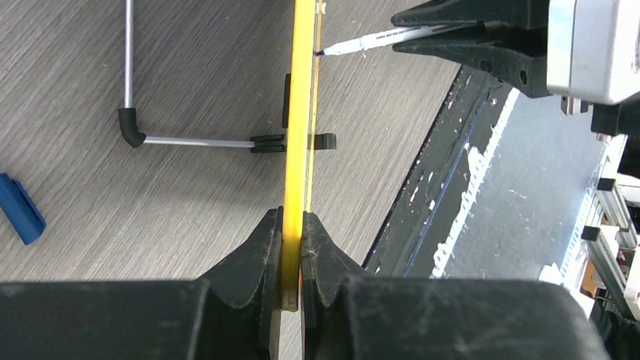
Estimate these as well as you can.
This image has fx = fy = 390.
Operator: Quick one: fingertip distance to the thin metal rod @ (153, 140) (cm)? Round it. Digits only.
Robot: 15
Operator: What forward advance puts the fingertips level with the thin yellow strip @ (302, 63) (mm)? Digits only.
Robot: 21
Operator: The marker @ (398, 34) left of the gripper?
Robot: Nope
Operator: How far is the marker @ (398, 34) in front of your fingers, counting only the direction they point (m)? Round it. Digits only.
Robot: 0.16
